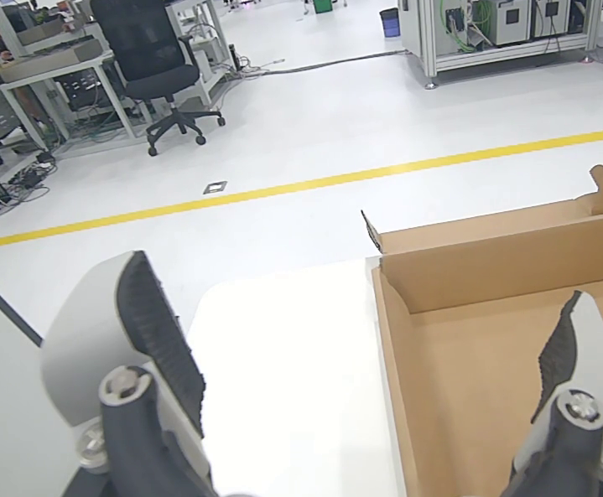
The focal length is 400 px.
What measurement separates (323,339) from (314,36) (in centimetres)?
500.3

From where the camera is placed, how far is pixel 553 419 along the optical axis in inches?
2.78

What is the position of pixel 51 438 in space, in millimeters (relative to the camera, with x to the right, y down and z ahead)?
(-332, 252, 547)

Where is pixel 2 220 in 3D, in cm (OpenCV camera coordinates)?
(-200.0, -18.3, 287.8)

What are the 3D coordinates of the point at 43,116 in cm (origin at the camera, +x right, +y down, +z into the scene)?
(-229.8, -117.2, 385.0)

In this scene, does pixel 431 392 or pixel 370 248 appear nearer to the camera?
pixel 431 392

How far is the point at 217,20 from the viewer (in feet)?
13.95

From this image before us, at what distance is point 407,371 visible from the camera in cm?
28.2

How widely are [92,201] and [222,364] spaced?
2.66 meters

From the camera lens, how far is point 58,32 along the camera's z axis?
12.520 ft

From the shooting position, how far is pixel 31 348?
0.57 meters

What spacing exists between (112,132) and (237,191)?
2114 mm

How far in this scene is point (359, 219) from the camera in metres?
1.82

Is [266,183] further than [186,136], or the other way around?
[186,136]

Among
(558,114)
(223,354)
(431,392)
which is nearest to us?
(431,392)

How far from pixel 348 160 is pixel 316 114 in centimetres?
83.7

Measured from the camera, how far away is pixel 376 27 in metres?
4.44

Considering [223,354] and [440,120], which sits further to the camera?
[440,120]

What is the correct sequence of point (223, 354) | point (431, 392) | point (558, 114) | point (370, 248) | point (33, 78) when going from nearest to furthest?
1. point (431, 392)
2. point (223, 354)
3. point (370, 248)
4. point (558, 114)
5. point (33, 78)

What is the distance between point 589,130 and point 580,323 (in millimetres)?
2426

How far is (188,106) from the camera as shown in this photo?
136.79 inches

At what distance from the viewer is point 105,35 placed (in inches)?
115.02

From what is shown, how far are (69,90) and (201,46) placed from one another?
1339 mm
